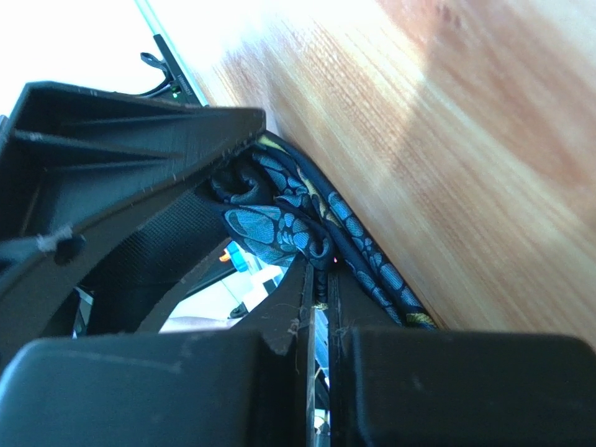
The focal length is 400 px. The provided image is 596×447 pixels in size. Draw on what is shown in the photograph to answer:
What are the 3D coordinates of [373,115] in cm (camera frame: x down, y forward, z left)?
(-2.1, 7.8, -1.5)

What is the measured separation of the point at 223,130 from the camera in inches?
5.94

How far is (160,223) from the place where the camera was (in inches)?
6.74

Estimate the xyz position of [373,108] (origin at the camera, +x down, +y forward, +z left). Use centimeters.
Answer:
(-2.2, 7.6, -1.5)

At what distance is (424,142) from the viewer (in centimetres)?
6.5

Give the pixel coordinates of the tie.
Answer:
(277, 228)

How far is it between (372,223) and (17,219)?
0.107 m

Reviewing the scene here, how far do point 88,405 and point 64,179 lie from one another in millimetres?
129

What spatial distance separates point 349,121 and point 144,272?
11.4 cm

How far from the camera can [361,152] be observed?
0.093 meters

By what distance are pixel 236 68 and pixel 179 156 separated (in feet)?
0.196

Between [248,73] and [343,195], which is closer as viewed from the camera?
[343,195]

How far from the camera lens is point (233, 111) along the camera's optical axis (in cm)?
15.6

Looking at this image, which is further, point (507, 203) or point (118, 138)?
point (118, 138)

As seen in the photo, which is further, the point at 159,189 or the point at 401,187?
the point at 159,189

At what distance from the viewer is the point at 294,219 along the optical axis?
0.135m

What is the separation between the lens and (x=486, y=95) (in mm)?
47

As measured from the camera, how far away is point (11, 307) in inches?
4.19
